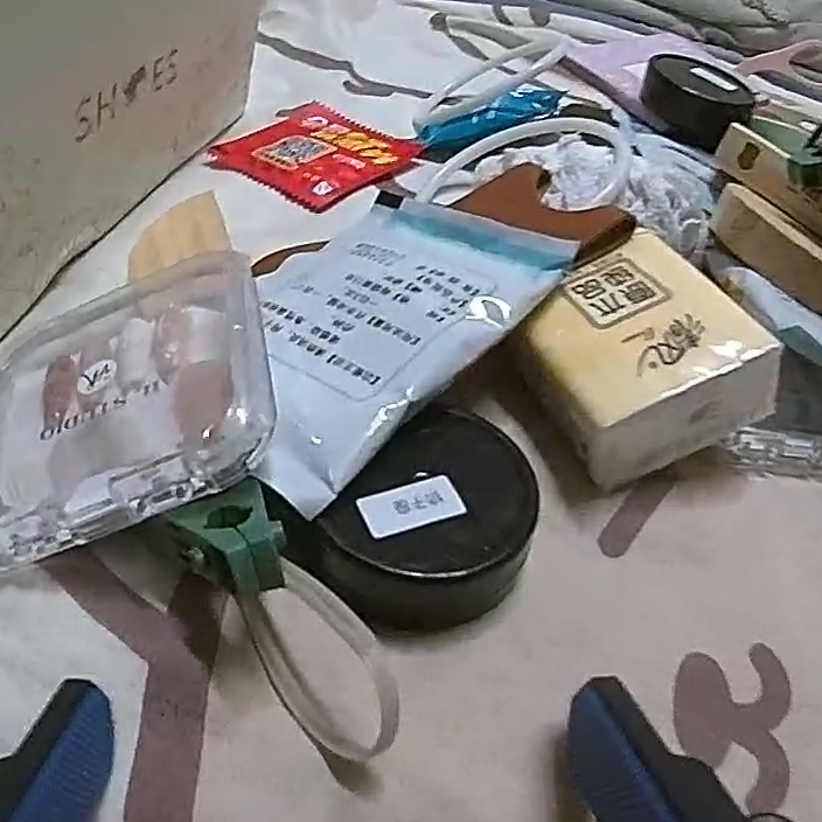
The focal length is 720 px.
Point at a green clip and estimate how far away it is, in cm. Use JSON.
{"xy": [295, 625], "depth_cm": 14.2}
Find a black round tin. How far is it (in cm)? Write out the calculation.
Location: (424, 508)
Endpoints: (367, 464), (505, 597)
Apparent size = √((505 - 367)² + (597 - 464)²) = 192 px
Actual size ≈ 4.0 cm
Distance = focal length · actual size / apparent size = 720 · 4.0 / 192 = 15.0 cm
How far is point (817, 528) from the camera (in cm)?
16.1
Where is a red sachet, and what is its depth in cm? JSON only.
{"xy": [319, 152], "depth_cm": 27.6}
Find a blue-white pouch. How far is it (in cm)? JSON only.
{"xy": [412, 298], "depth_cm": 16.9}
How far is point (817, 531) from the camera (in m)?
0.160
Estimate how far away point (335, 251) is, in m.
0.190
